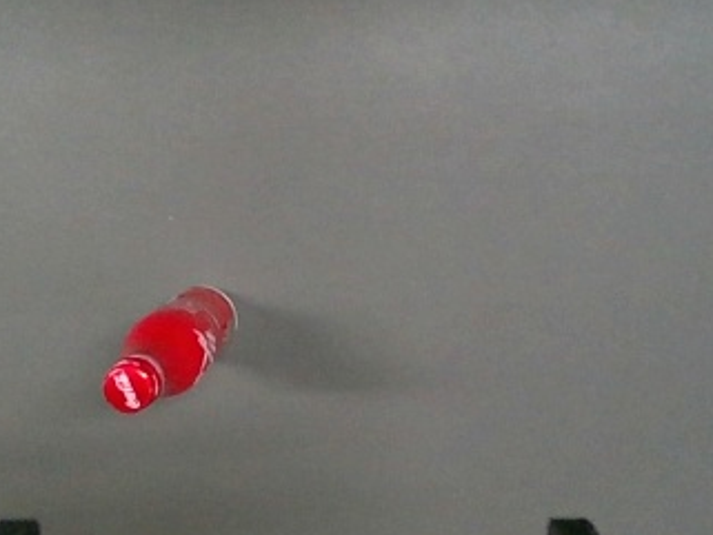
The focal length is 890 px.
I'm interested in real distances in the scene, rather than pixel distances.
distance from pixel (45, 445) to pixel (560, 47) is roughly 0.461 m
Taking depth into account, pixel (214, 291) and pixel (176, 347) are 0.122 m apart.
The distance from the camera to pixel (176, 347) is 0.500 m.
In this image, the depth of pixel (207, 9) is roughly 0.594 m.
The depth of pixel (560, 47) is 0.588 m.
